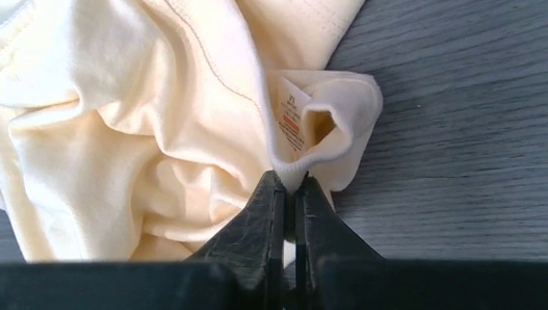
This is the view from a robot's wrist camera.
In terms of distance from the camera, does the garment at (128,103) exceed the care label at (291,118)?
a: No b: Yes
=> b
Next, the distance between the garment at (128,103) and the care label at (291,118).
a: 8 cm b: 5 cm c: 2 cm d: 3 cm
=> a
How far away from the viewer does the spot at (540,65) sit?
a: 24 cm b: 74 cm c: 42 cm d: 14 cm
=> d
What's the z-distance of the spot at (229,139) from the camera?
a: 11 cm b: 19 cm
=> b
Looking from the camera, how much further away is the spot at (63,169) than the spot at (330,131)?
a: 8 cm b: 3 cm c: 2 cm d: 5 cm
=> d
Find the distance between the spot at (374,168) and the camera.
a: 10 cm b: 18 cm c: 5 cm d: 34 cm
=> b
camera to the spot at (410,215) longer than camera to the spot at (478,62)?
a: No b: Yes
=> b
